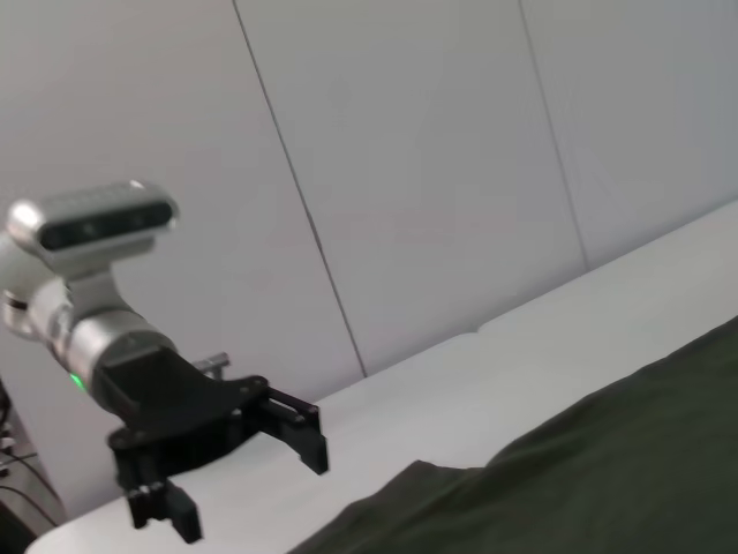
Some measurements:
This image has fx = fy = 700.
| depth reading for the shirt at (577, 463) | 559 mm |
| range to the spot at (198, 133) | 828 mm |
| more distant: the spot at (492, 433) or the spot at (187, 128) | The spot at (187, 128) |
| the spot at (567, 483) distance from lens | 536 mm |
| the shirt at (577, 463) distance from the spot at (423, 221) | 461 mm |
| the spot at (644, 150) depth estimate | 1078 mm |
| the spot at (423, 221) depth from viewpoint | 949 mm |
